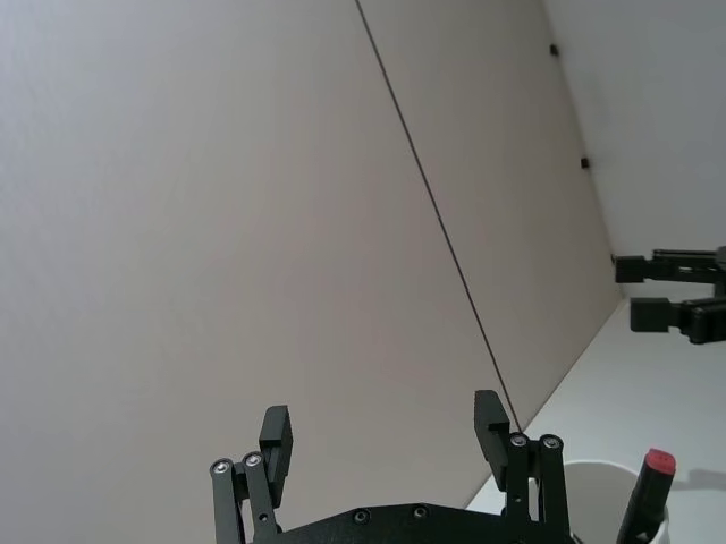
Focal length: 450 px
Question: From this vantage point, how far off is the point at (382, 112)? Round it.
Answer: Maybe 19 inches.

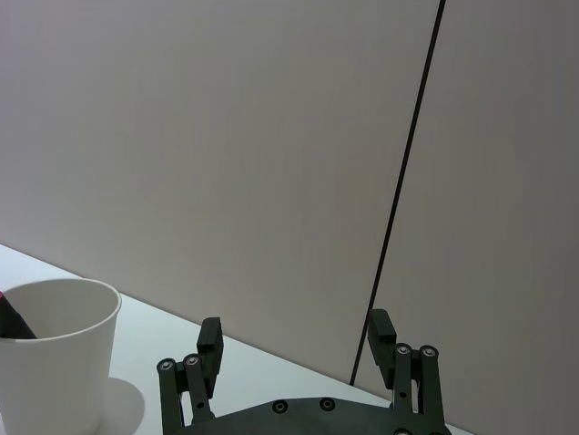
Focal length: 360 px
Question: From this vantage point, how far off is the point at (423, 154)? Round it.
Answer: Maybe 12 inches.

